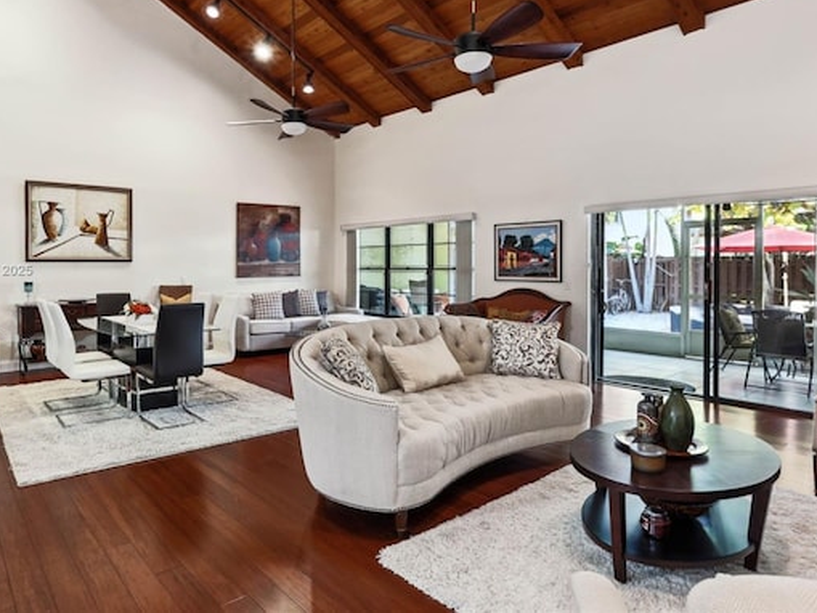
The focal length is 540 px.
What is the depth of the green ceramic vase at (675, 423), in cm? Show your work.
Endpoints: (677, 385), (677, 453)
True size ~ 31.8 cm
Apparent size = 453 - 385 = 68 px
Depth = focal length * true size / apparent size = 540 * 31.8 / 68 = 252.5 cm
